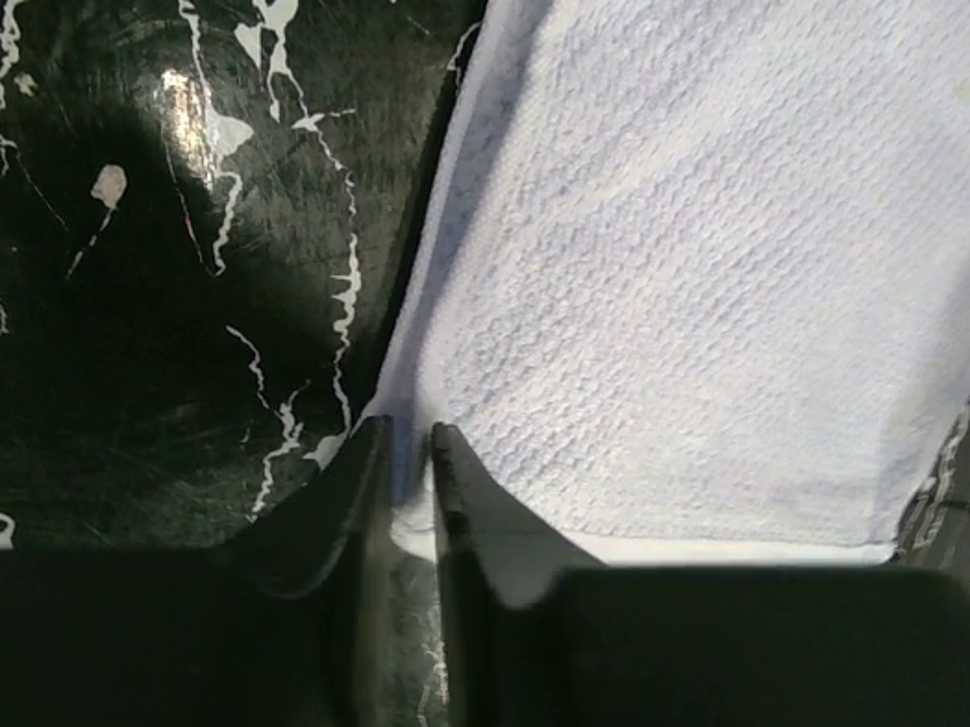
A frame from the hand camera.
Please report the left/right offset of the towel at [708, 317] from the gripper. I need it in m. Just about 0.076 m to the right.
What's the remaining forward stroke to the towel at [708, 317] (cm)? 4.6 cm.
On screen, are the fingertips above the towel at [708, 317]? No.
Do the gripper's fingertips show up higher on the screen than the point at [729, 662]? Yes.
